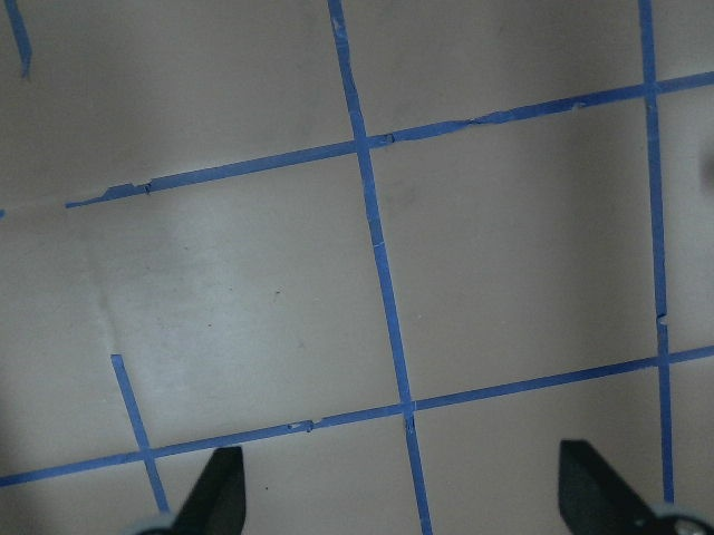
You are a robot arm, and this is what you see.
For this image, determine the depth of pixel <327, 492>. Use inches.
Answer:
around 19.7 in
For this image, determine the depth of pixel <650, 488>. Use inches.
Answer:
around 20.0 in
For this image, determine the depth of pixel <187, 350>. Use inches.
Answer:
around 18.2 in
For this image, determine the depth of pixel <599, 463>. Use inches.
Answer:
around 5.1 in
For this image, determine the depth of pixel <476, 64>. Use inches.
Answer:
around 16.3 in
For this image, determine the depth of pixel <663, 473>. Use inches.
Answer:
around 19.8 in
